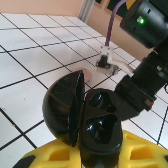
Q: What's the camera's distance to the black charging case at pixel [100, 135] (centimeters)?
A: 7.3 cm.
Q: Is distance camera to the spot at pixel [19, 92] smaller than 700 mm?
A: Yes.
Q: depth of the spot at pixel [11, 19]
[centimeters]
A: 50.1 cm.
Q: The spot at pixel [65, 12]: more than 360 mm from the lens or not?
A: Yes.
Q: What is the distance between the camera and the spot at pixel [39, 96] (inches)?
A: 12.0 in.
